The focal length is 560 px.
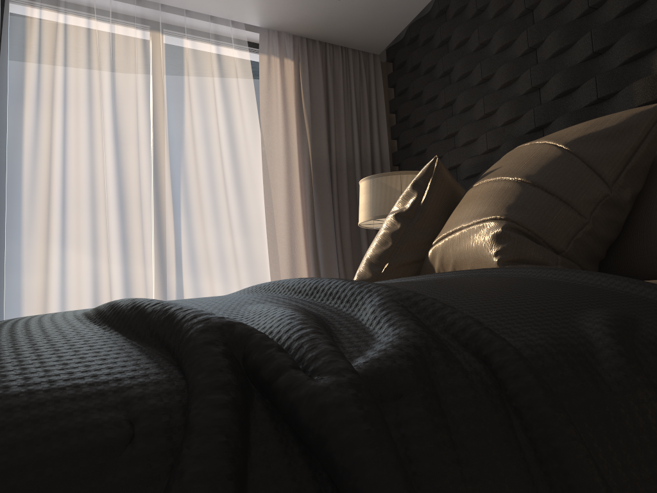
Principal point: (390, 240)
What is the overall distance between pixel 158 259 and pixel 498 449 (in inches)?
133

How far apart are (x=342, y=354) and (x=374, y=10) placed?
12.2ft

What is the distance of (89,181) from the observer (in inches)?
124

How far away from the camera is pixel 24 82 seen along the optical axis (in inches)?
120

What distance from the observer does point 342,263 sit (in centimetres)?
386

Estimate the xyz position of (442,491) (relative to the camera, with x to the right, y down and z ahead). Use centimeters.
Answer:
(2, 12, 27)

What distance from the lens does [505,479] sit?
284 millimetres

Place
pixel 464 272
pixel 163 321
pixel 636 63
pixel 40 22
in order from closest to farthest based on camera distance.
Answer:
pixel 163 321
pixel 464 272
pixel 636 63
pixel 40 22

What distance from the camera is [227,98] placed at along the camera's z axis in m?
3.67

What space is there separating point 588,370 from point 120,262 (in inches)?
131

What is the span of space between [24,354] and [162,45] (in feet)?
12.0

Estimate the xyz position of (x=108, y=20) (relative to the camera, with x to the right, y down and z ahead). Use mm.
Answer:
(-1672, -1309, 3351)

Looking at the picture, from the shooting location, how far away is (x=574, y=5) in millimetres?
2477

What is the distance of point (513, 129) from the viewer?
2.91 meters

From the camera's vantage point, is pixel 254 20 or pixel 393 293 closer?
pixel 393 293

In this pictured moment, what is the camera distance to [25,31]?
3.06 m

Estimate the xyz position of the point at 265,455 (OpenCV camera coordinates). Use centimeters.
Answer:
(-6, 10, 25)

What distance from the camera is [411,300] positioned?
0.40 metres

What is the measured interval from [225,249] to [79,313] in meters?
3.11

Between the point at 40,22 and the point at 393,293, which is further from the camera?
the point at 40,22

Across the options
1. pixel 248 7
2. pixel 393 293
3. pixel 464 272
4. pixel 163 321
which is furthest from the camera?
pixel 248 7

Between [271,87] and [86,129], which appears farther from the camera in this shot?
[271,87]

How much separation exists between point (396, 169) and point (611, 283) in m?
3.79
